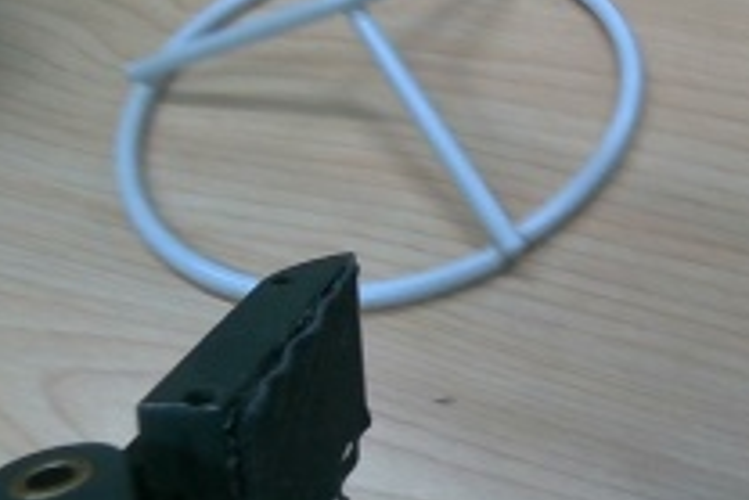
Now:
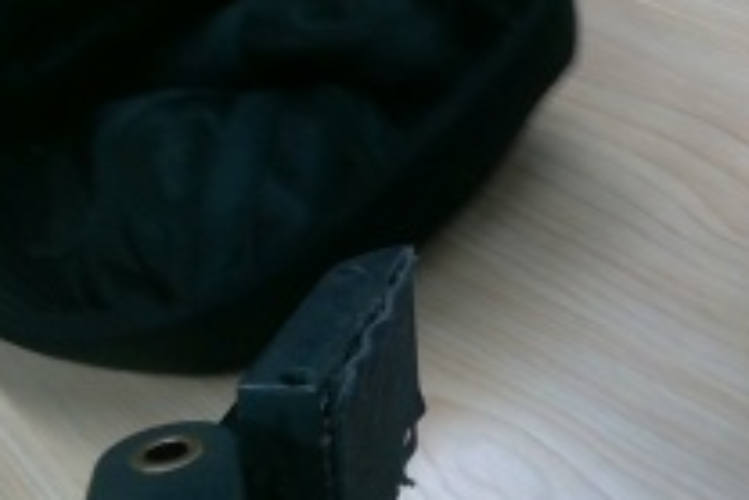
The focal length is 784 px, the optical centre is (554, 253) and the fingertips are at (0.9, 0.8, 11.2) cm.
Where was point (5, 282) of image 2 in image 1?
out of view
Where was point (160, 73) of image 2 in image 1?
out of view
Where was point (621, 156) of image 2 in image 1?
[20, 11]
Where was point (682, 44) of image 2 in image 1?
out of view
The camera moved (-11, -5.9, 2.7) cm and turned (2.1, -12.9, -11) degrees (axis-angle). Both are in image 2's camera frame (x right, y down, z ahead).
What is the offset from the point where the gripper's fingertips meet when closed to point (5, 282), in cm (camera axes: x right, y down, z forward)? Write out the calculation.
In image 1: out of view, so can't triangulate
Depth ≈ 20.9 cm
Right of the camera ≈ -14.8 cm
Down from the camera ≈ 0.8 cm
Offset = (right, down, depth) - fingertips = (-14.8, 0.8, 20.9) - (0.9, 0.8, 11.2) = (-15.7, 0.0, 9.7) cm
Between the fingers? no
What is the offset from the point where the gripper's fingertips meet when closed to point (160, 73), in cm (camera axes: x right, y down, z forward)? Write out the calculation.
In image 1: out of view, so can't triangulate
Depth ≈ 26.4 cm
Right of the camera = (x - centre x) * depth / focal length = (160 - 554) * 26.4 / 784 = -13.3 cm
Down from the camera = (y - centre y) * depth / focal length = (73 - 253) * 26.4 / 784 = -6.1 cm
Offset = (right, down, depth) - fingertips = (-13.3, -6.1, 26.4) - (0.9, 0.8, 11.2) = (-14.2, -6.9, 15.2) cm
Between the fingers? no
